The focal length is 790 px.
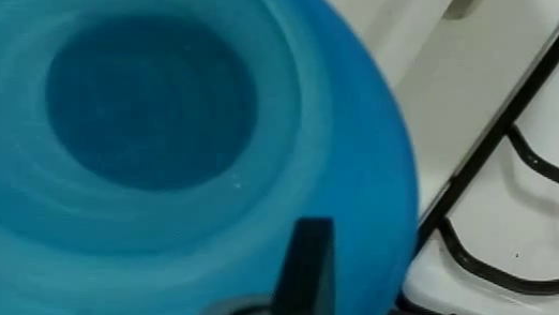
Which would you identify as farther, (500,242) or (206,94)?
(500,242)

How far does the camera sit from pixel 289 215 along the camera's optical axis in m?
0.180

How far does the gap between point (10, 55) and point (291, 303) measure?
0.084 metres

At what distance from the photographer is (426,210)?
36.1cm

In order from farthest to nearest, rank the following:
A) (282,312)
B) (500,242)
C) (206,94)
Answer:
(500,242) → (206,94) → (282,312)

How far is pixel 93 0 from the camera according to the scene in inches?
6.48

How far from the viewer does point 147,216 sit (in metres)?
0.189

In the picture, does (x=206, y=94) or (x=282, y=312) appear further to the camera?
(x=206, y=94)

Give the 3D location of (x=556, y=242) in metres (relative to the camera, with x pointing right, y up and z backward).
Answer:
(0.144, -0.044, -0.393)

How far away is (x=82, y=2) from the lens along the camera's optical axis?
6.49 inches

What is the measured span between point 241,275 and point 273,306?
0.218 feet

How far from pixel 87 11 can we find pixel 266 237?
6.2 centimetres

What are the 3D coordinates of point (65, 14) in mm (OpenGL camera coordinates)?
(-42, 29, -166)

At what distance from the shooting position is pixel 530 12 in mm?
311

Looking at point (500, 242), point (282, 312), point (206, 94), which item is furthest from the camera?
point (500, 242)

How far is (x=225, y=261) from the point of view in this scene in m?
0.188

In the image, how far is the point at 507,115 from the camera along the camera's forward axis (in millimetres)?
334

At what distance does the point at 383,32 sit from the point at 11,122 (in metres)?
0.135

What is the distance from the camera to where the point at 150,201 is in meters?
0.188

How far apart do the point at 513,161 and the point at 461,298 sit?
0.080 metres

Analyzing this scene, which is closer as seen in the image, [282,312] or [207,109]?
[282,312]

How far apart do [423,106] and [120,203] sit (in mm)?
176

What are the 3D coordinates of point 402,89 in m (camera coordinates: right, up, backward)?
(0.051, 0.029, -0.325)
